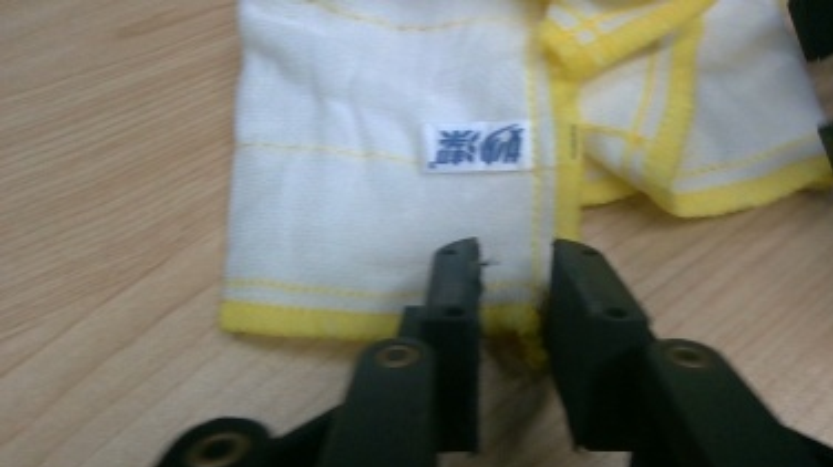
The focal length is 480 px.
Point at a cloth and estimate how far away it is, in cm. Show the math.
Pixel: (366, 189)
Endpoints: (231, 183), (831, 183)
Size in the image = 831 − 231 = 600 px
True size ≈ 15.6 cm
Distance = focal length × true size ÷ size in the image = 480 × 15.6 ÷ 600 = 12.5 cm
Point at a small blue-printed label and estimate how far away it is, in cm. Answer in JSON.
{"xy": [477, 144], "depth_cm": 12.0}
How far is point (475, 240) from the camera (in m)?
0.106
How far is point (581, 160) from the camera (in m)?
0.118
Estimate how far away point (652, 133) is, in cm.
11.6
